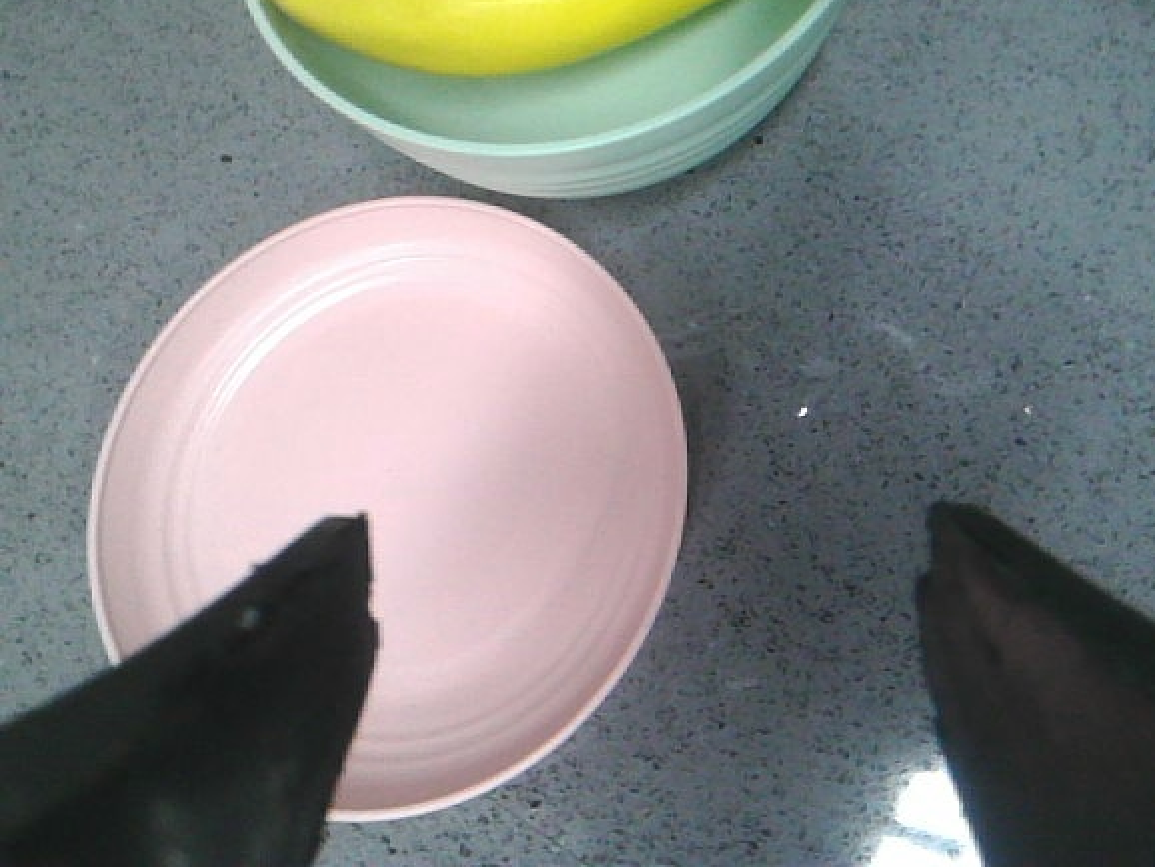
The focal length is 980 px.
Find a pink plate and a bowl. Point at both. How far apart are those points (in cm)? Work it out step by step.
Pink plate: pixel (424, 366), depth ~ 34.2 cm
Bowl: pixel (700, 62), depth ~ 35.3 cm
Difference across the image ~ 14.5 cm
Depth difference = 35.3 - 34.2 = 1.1 cm
Straight-line distance = sqrt(difference across the image**2 + depth difference**2) = sqrt(14.5**2 + 1.1**2) = 14.5 cm
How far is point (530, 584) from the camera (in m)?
0.315
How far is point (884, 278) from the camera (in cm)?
33.3
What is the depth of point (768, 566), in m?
0.309
